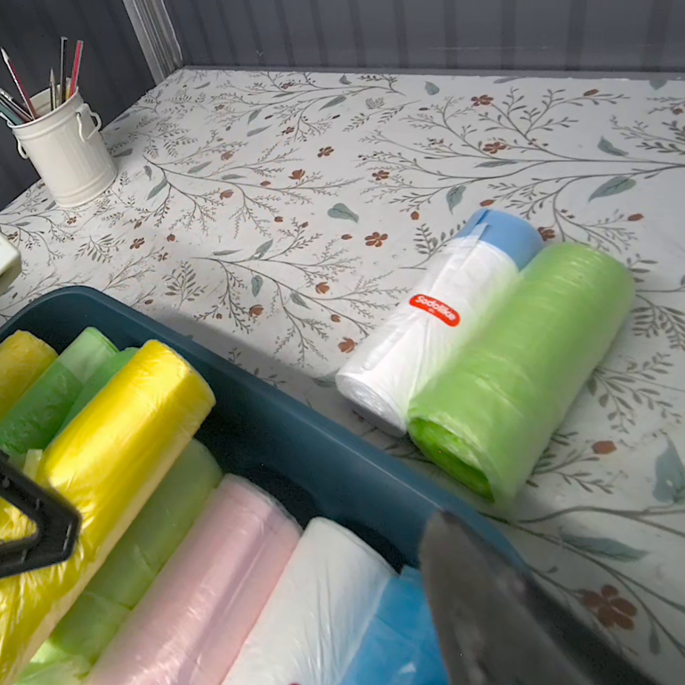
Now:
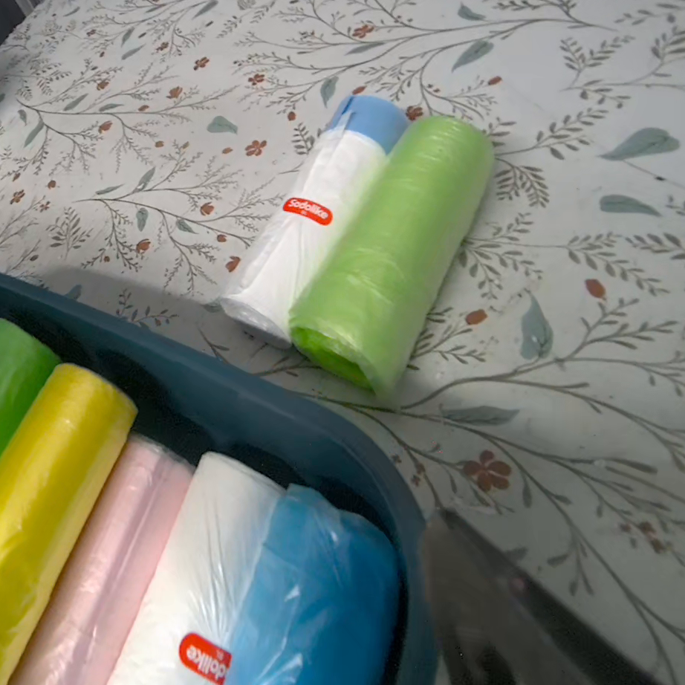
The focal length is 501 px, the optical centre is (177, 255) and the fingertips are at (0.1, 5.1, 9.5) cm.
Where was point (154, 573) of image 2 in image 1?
[259, 618]
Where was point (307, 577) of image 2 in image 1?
[423, 656]
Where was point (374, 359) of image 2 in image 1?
[498, 464]
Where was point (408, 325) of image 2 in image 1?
[535, 439]
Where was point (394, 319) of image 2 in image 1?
[522, 431]
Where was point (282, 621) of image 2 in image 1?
out of view
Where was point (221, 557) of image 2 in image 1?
[330, 618]
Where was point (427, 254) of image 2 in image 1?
[560, 375]
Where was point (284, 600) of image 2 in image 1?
[398, 673]
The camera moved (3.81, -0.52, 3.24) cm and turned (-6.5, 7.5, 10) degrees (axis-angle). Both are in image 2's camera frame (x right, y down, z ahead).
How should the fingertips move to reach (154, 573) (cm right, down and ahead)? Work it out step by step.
In image 1: (259, 618)
Lens distortion: small
Without the rotation = (259, 618) rotated by (6.5, -7.5, -10) degrees = (241, 520)
Parallax in x = 241 - 154 = 87 px
Pixels from centre = 241 - 177 = 64 px
Depth = (focal length * move right - pixels from centre * move ahead) / parallax = (501 * 3.81 - 64 * 3.24) / 87 = (1908.81 - 207.36) / 87 = 1701.45 / 87 = 19.6 cm
Right of the camera: about -0.9 cm
Down from the camera: about 11.7 cm
Offset = (right, down, depth) - fingertips = (-0.9, 11.7, 19.6) - (0.1, 5.1, 9.5) = (-1.0, 6.6, 10.1) cm
Between the fingers? no
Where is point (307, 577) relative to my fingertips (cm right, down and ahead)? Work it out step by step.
In image 1: (423, 656)
Lens distortion: small
Without the rotation = (423, 656) rotated by (6.5, -7.5, -10) degrees = (384, 515)
Parallax in x = 384 - 307 = 77 px
Pixels from centre = 384 - 177 = 207 px
Depth = (focal length * move right - pixels from centre * move ahead) / parallax = (501 * 3.81 - 207 * 3.24) / 77 = (1908.81 - 670.68) / 77 = 1238.13 / 77 = 16.1 cm
Right of the camera: about 4.2 cm
Down from the camera: about 9.7 cm
Offset = (right, down, depth) - fingertips = (4.2, 9.7, 16.1) - (0.1, 5.1, 9.5) = (4.1, 4.6, 6.6) cm
Between the fingers? no
